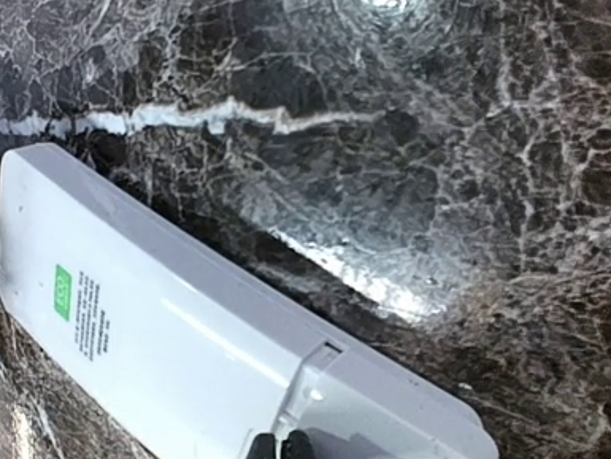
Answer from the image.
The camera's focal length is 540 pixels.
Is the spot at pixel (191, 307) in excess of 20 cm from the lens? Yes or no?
no
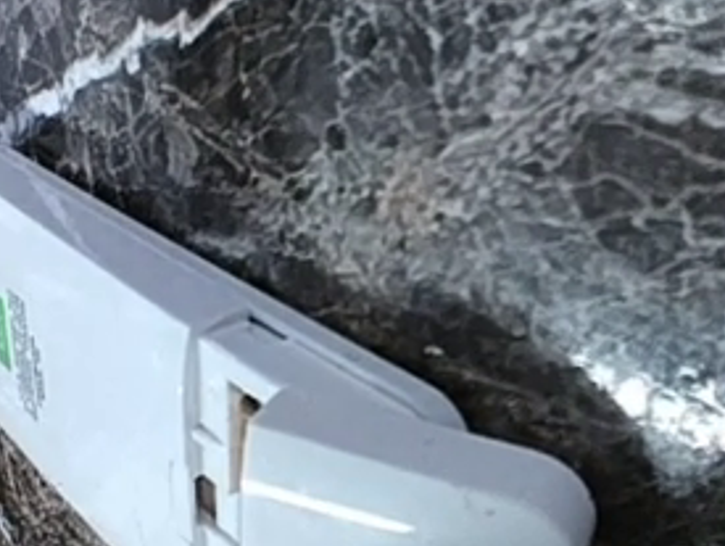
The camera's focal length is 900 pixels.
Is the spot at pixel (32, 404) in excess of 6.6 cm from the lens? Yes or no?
yes
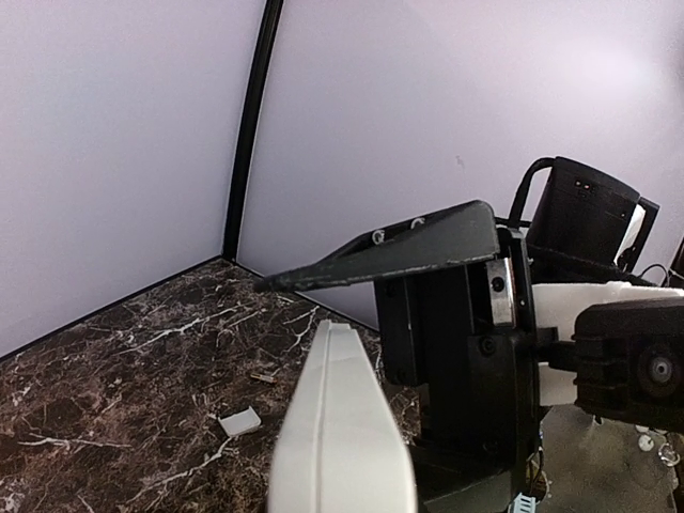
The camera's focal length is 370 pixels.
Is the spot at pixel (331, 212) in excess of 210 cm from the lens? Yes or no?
no
